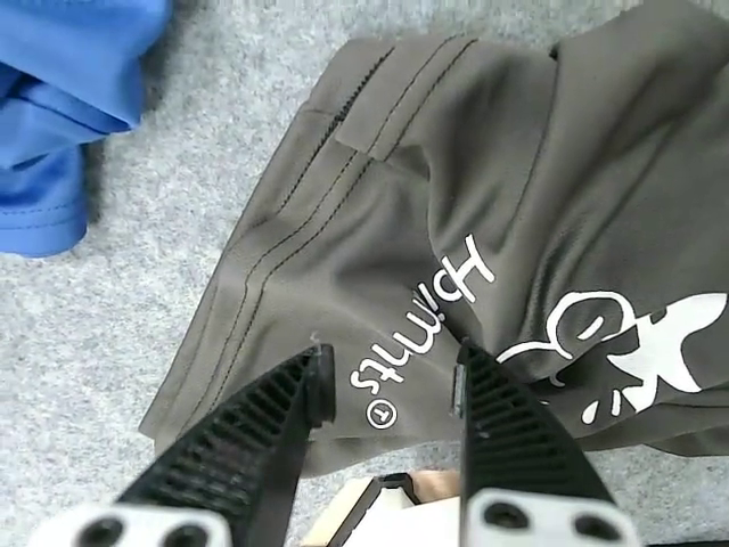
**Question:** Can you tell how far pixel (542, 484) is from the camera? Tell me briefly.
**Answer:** 8.2 centimetres from the camera.

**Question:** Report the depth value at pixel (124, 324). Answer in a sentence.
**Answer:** That's 22.0 centimetres.

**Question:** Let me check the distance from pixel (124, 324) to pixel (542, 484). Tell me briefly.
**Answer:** Close to 18.7 centimetres.

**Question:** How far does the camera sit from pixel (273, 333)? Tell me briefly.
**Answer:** Approximately 18.8 centimetres.

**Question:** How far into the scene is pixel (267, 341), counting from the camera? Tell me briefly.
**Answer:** Looks like 19.0 centimetres.

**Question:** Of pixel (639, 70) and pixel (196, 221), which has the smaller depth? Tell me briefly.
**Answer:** Going with pixel (639, 70).

